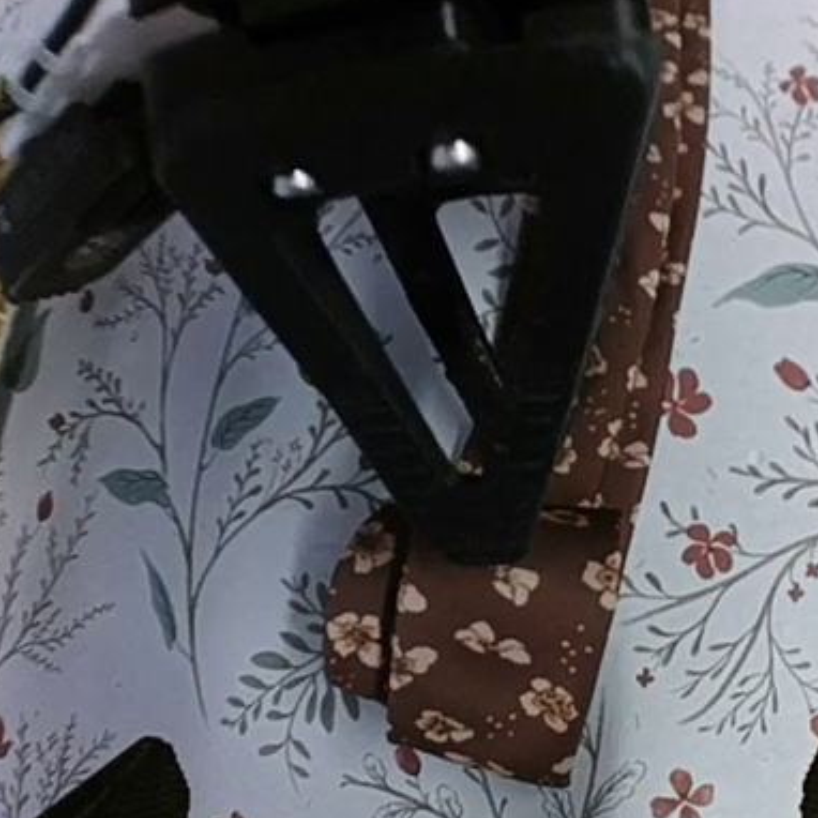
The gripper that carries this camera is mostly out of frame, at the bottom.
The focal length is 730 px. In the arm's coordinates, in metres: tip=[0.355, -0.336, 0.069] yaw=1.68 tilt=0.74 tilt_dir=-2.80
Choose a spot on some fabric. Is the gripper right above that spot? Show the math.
Fabric: pixel (495, 649)
Going straight down, the gripper lands at: (535, 746)
Error right in the picture: about -0.006 m
Error up in the picture: about 0.019 m
Picture right, in the arm's axes = (cos(yaw), sin(yaw)) = (cos(1.68), sin(1.68)) = (-0.109, 0.994)
Picture up, in the arm's axes = (-sin(yaw), cos(yaw)) = (-0.994, -0.109)
Move = error right * picture right + error up * picture up = -0.006 * (-0.109, 0.994) + 0.019 * (-0.994, -0.109) = (-0.018, -0.008) m
Goal = tip + move = (0.355, -0.336) + (-0.018, -0.008) = (0.337, -0.344) m
Distance to move = sqrt((-0.018)^2 + (-0.008)^2) = 0.01970 m
Lined up (within 0.02 m)? 0.01970 < 0.02, so yes
